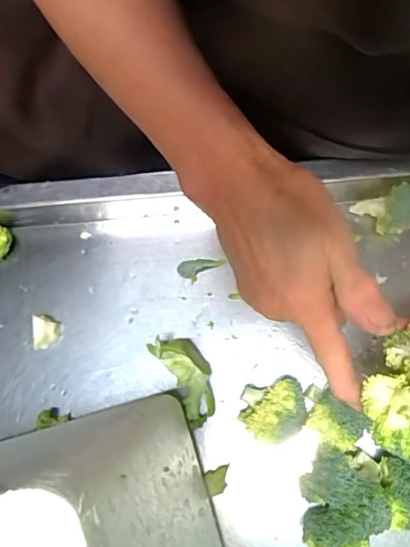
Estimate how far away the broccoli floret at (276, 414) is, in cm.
39.5
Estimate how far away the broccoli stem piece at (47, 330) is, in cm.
42.2
